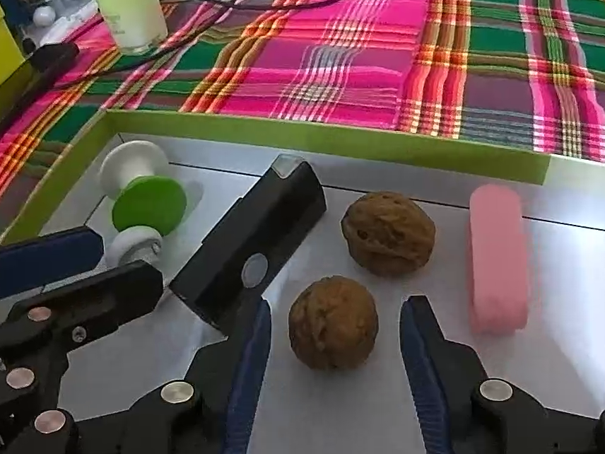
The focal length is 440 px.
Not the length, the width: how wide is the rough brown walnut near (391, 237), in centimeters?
3.1 centimetres

